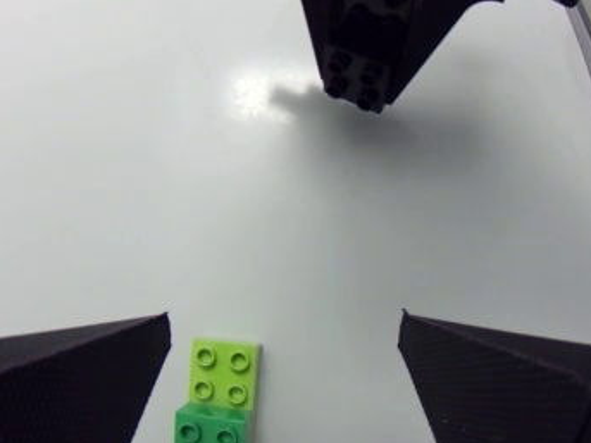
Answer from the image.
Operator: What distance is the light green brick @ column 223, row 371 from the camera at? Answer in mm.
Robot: approximately 170 millimeters
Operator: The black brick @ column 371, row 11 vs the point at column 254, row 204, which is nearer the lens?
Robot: the black brick @ column 371, row 11
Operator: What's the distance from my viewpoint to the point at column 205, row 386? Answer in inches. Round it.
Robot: approximately 7 inches
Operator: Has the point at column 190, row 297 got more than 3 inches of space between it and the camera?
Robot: yes
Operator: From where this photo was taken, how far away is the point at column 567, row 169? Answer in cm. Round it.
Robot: approximately 21 centimeters
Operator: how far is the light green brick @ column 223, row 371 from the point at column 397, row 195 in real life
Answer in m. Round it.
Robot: approximately 0.13 meters
